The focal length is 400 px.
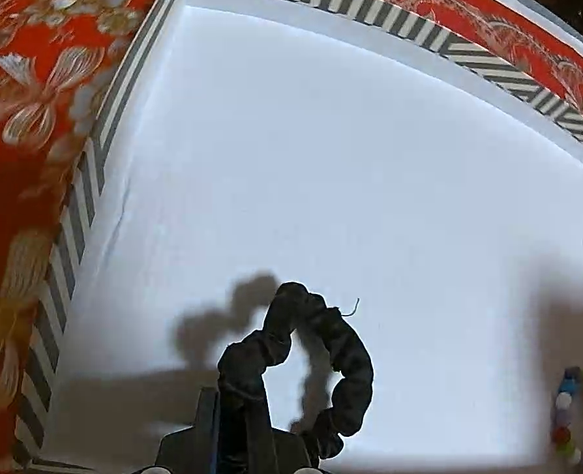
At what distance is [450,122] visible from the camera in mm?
210

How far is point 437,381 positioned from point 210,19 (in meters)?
0.204

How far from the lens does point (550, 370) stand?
172mm

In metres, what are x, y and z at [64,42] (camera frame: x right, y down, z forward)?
(-0.111, -0.107, 0.166)

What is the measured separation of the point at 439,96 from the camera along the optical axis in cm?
21.5

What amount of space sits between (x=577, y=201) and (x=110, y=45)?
304mm

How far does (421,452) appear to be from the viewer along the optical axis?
13.6 centimetres

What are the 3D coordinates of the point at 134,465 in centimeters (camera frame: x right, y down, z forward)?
(-5.0, 7.4, 10.7)

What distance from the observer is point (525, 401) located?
0.160 m

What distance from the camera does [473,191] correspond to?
19.4 centimetres

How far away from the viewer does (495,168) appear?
0.208 m

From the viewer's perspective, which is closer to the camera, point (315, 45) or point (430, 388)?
point (430, 388)

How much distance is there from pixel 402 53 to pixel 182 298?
0.177m

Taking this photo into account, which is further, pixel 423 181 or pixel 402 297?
pixel 423 181

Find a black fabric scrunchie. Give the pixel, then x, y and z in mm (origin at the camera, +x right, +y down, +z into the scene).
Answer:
(340, 368), at (17, 44, 130)

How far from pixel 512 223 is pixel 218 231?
157mm

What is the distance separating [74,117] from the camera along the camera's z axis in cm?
15.1

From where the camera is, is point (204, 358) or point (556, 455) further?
point (556, 455)
